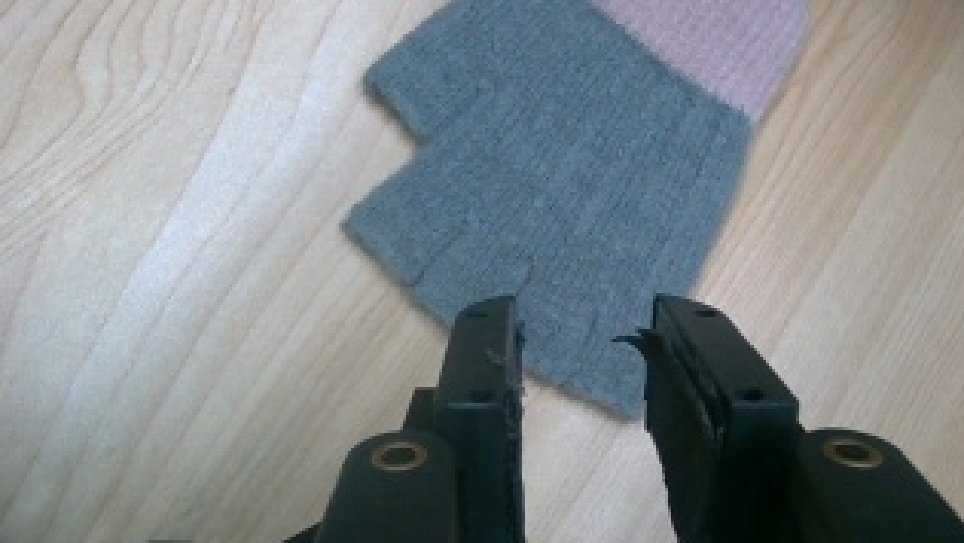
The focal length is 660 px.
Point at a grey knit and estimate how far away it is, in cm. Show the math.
Location: (556, 205)
Opposite edges: (408, 121), (706, 254)
Size in pixels = √((706 - 408)² + (254 - 121)²) = 326 px
True size ≈ 9.4 cm
Depth = focal length × true size / size in pixels = 660 × 9.4 / 326 = 19.0 cm
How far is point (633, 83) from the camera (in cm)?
19.5
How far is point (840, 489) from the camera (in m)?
0.069
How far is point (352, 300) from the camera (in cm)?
17.6
